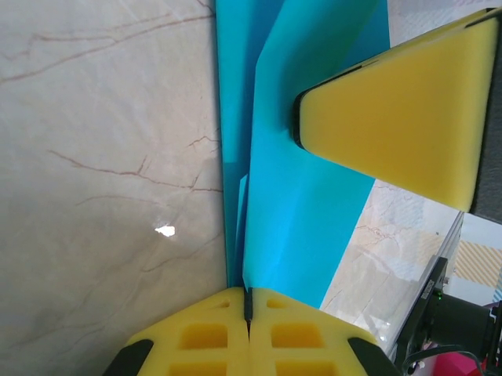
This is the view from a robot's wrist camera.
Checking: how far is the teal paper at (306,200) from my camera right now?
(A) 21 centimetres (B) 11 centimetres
B

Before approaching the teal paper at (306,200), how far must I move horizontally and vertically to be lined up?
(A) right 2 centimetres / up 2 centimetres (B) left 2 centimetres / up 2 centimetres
A

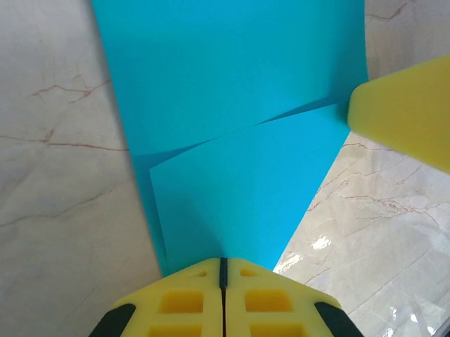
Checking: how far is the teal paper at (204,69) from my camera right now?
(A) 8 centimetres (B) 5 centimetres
A

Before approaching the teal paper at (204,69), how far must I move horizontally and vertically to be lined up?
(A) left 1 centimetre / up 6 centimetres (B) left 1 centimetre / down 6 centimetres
A

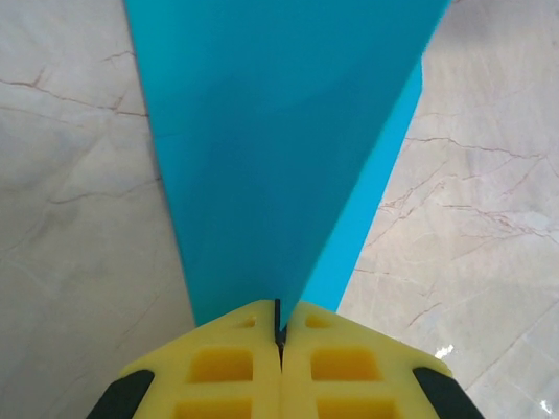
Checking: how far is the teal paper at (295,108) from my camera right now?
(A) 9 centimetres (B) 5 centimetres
A

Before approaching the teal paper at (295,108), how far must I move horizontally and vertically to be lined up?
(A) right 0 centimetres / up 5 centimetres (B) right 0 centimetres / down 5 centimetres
A

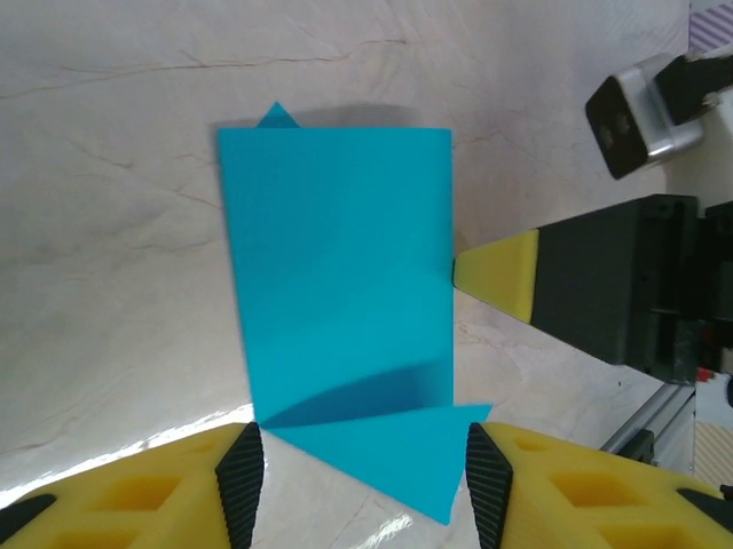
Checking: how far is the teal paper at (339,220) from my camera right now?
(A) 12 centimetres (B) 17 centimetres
B

